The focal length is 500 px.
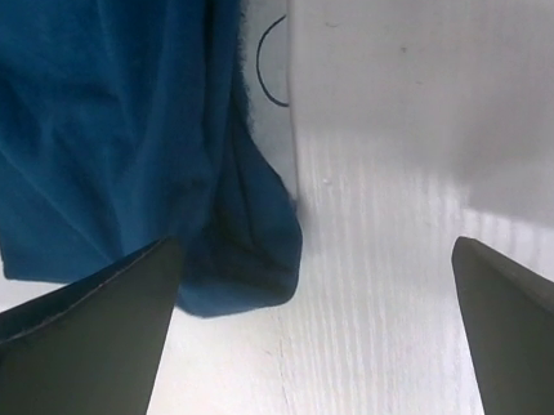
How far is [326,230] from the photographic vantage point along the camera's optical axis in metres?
0.190

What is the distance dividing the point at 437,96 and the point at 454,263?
0.053 meters

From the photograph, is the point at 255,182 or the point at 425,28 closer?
the point at 425,28

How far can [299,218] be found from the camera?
19.2 cm

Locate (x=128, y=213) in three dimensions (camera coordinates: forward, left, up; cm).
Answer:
(17.6, 5.0, -0.2)

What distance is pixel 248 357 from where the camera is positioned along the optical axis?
241 millimetres

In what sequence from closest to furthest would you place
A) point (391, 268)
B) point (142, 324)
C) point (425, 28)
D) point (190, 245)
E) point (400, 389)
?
point (142, 324) < point (425, 28) < point (190, 245) < point (391, 268) < point (400, 389)

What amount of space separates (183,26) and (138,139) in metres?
0.042

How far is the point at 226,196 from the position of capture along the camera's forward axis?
6.74 inches

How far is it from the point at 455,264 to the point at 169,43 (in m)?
0.108

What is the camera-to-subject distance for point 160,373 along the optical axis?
27.7 centimetres

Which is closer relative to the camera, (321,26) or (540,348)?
(540,348)

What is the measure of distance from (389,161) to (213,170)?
5.8 centimetres

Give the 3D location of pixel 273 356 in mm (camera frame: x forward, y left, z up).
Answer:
(234, 1, -68)

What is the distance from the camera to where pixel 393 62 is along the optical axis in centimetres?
15.2

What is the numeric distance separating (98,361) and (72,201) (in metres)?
0.101

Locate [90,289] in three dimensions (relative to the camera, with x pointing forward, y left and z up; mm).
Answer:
(104, 37, -16)

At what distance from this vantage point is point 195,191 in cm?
16.1

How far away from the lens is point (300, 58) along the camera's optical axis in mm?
164

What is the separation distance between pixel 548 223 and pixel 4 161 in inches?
7.84

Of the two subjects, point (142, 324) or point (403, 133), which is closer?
point (142, 324)

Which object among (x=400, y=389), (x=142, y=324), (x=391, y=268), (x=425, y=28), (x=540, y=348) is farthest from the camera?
(x=400, y=389)

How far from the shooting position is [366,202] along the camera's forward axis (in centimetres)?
17.7
